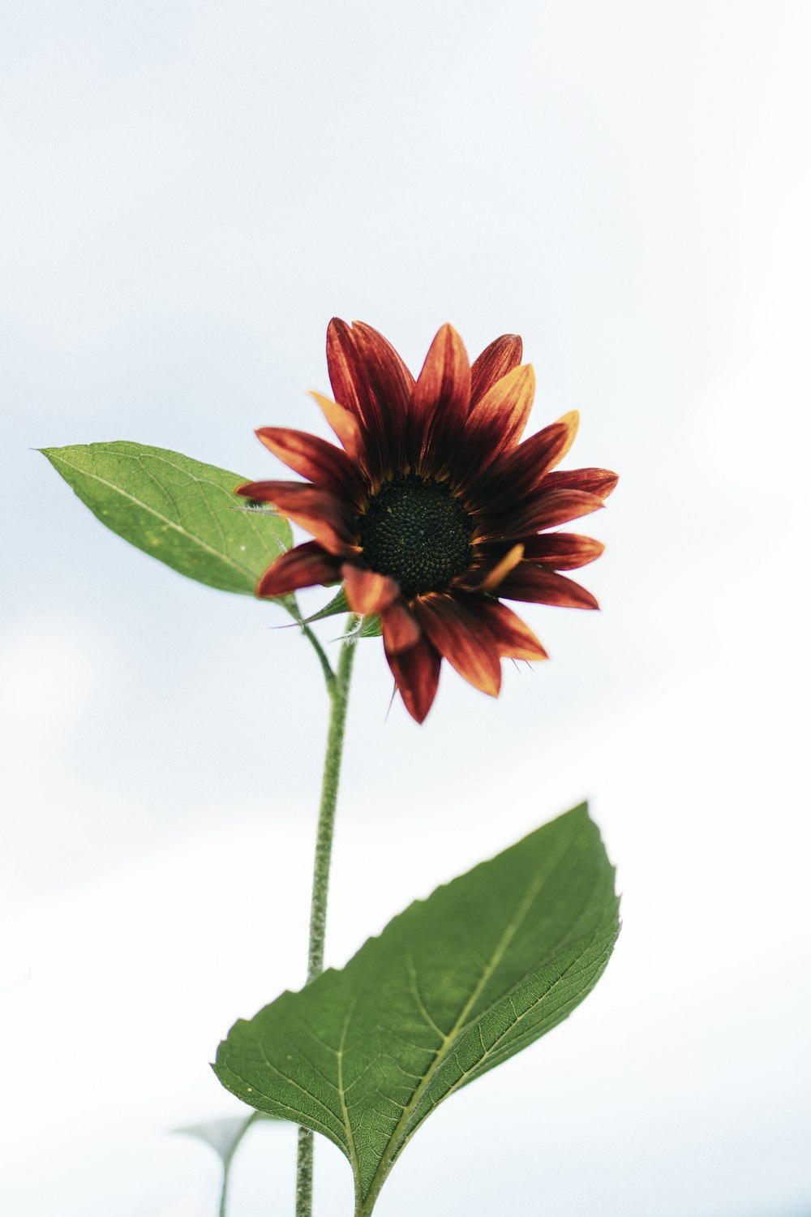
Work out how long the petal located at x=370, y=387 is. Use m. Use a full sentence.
Along its longest axis, the petal located at x=370, y=387 measures 0.046 metres.
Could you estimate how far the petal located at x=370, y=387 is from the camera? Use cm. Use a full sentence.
From the lens, the petal located at x=370, y=387 is about 48.5 centimetres away.
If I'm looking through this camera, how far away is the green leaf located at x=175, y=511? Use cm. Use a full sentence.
The camera sees the green leaf located at x=175, y=511 at a depth of 51.6 centimetres.
